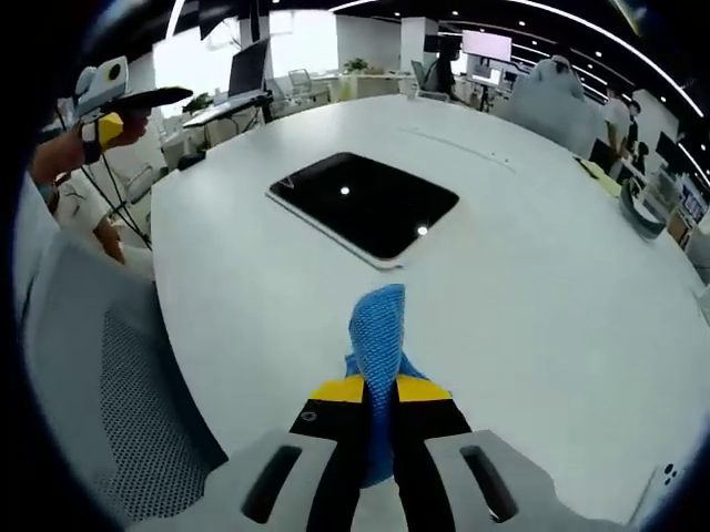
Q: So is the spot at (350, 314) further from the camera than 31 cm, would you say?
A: no
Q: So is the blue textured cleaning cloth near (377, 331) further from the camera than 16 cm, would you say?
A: no
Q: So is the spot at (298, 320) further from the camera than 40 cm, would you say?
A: no
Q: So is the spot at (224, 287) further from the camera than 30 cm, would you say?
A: no
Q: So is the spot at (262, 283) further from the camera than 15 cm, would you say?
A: yes
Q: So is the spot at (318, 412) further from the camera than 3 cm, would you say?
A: yes
